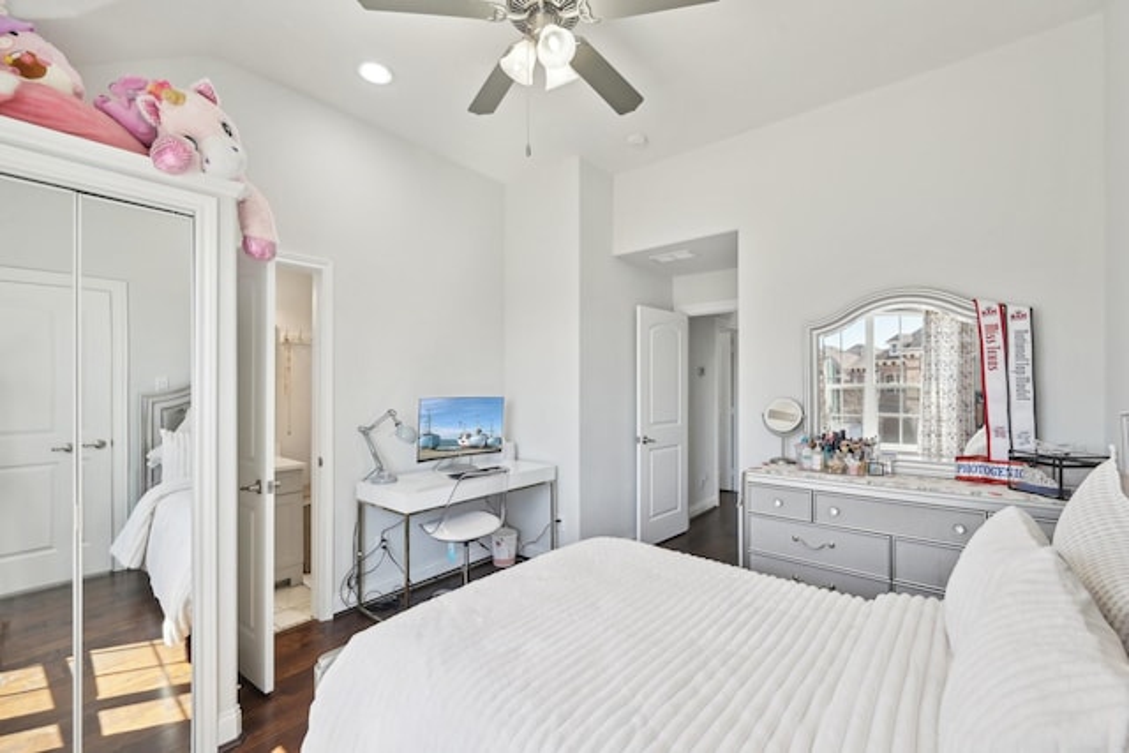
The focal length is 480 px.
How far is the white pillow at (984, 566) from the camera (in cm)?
111.2
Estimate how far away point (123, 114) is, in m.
1.608
